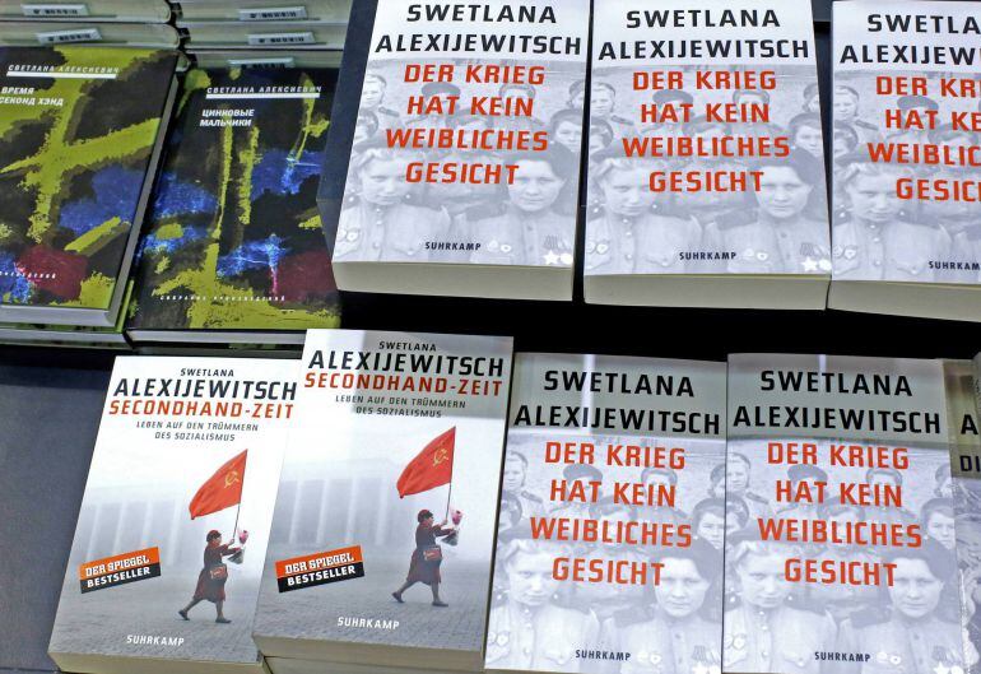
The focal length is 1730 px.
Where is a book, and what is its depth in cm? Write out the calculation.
Location: (176, 517)
Opposite edges: (130, 670), (222, 359)
Apparent size = √((222 − 130)² + (670 − 359)²) = 324 px
Real size ≈ 18.7 cm
Distance = focal length × real size / apparent size = 1730 × 18.7 / 324 = 99.8 cm
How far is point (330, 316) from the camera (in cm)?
104.5
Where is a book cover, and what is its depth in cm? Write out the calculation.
Location: (387, 501)
Opposite edges: (357, 661), (421, 335)
Apparent size = √((421 − 357)² + (661 − 335)²) = 332 px
Real size ≈ 18.6 cm
Distance = focal length × real size / apparent size = 1730 × 18.6 / 332 = 96.9 cm
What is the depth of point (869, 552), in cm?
93.1
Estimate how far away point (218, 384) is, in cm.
103.4
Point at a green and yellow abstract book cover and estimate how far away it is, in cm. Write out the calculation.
Location: (241, 207)
Opposite edges: (215, 329), (266, 69)
Apparent size = √((266 − 215)² + (329 − 69)²) = 265 px
Real size ≈ 17.0 cm
Distance = focal length × real size / apparent size = 1730 × 17.0 / 265 = 111.0 cm
